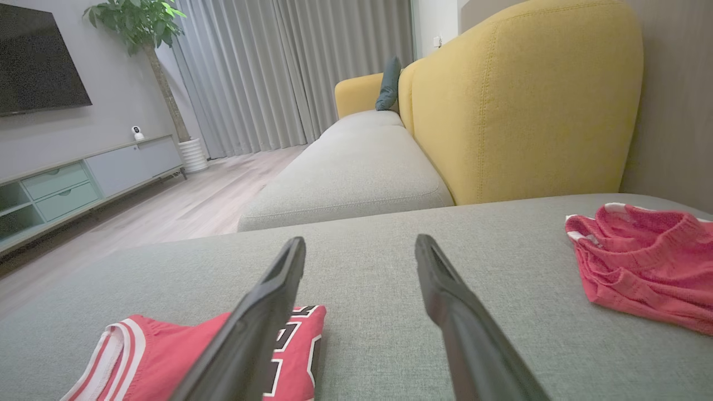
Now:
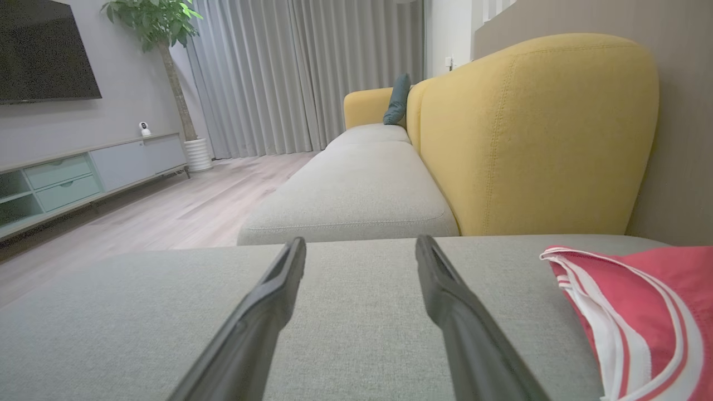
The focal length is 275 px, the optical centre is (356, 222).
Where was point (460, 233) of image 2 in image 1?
[456, 206]
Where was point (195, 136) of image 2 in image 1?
[188, 137]
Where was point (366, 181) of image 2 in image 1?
[361, 163]
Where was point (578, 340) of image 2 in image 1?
[568, 284]
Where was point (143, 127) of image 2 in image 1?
[136, 131]
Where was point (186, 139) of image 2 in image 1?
[180, 140]
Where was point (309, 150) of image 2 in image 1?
[304, 143]
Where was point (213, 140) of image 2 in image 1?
[207, 140]
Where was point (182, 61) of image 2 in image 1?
[169, 62]
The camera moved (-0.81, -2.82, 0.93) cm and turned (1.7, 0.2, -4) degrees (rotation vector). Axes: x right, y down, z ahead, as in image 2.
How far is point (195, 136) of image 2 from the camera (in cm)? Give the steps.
Match in image 1: (188, 137)
Lens distortion: small
With the camera's turn undone = (188, 137) rotated by (-1.7, -0.2, 4) degrees = (194, 134)
Disparity in y = 134 - 136 = -2 px, too small to triangulate
Depth by eye ~ 335.0 cm
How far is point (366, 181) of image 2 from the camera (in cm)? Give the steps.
Match in image 1: (361, 163)
Lens distortion: small
With the camera's turn undone = (361, 163) rotated by (-1.7, -0.2, 4) degrees = (364, 172)
Disparity in y = 172 - 181 = -9 px, too small to triangulate
Depth by eye ~ 83.7 cm
